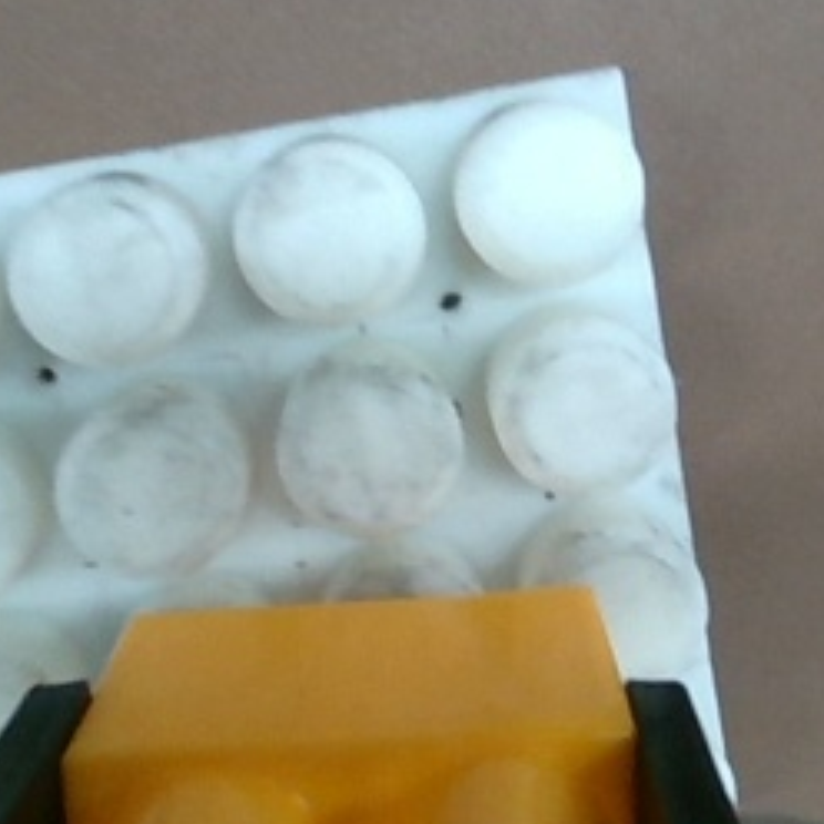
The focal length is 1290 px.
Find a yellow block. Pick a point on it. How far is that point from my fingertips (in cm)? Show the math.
Where the fingertips would meet: at (361, 737), depth ~ 16.4 cm
Yellow block: at (353, 799), depth ~ 13.4 cm
Forward = object depth - fingertip depth = 13.4 - 16.4 = -3.0 cm
Right of the fingertips ~ 0.1 cm
Down from the fingertips ~ -0.5 cm
Straight-line distance = sqrt(forward**2 + right**2 + down**2) = sqrt((-3.0)**2 + 0.1**2 + (-0.5)**2) = 3.0 cm
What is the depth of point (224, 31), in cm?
20.0
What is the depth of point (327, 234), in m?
0.182
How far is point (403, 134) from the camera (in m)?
0.198
